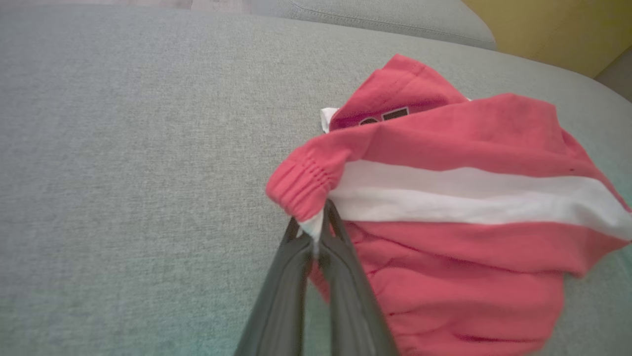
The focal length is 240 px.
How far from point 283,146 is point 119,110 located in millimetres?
110

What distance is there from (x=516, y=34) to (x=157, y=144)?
2.676 ft

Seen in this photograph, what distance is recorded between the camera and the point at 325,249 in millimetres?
77

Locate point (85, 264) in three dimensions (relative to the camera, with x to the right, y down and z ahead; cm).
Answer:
(-10.3, 3.4, 10.3)

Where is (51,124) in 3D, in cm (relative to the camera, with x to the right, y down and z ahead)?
(-16.2, -3.9, 13.9)

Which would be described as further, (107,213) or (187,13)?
(187,13)

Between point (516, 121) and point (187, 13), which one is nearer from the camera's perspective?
point (516, 121)

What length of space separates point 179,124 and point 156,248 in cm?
8.2

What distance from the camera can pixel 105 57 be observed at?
184 millimetres

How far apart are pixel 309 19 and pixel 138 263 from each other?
1.565ft

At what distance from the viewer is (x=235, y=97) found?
6.98 inches

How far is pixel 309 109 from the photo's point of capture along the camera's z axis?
0.602ft

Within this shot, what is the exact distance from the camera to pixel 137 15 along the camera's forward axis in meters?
0.238

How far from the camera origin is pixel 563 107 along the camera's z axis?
28.1 cm

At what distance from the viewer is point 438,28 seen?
502 mm

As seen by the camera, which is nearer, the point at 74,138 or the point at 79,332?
the point at 79,332

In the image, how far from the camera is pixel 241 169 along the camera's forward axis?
0.143 metres
